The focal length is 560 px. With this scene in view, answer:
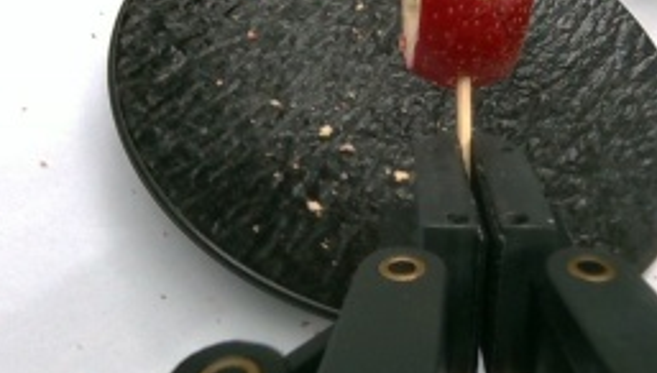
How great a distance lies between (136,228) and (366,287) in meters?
0.126

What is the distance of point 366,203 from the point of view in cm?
17.5

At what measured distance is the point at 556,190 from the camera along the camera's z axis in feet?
0.602

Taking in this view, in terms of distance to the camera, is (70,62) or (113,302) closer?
(113,302)

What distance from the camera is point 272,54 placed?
0.204 meters

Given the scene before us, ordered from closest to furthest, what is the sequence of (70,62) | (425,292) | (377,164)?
(425,292) → (377,164) → (70,62)

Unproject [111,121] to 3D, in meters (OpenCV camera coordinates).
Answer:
(-0.071, -0.022, 0.196)

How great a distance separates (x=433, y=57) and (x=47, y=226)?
0.134m

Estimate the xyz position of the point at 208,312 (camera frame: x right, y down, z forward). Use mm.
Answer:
(-33, 35, 165)

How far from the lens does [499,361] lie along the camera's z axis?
0.238 feet

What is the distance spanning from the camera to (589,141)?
0.642ft

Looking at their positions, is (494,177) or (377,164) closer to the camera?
(494,177)

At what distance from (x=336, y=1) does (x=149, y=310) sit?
0.135 metres

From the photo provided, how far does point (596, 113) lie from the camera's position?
203mm

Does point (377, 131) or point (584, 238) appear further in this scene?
point (377, 131)

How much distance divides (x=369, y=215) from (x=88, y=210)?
3.31 inches

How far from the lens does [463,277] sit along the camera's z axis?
0.073 metres

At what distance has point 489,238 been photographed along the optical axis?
0.073 meters

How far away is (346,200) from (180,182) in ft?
0.159

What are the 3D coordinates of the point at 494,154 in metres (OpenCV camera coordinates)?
(0.027, -0.005, 0.088)

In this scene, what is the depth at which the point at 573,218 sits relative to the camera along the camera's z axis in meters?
0.175

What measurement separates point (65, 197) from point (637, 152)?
0.632 ft

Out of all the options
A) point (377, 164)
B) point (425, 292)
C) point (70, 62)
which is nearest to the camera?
point (425, 292)
